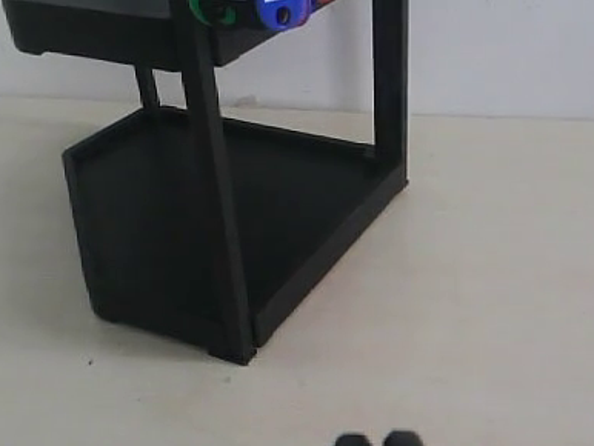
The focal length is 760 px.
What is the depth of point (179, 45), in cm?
30.7
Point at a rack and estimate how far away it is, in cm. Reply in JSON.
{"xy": [213, 220], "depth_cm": 35.7}
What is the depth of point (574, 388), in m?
0.385
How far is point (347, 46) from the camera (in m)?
0.656
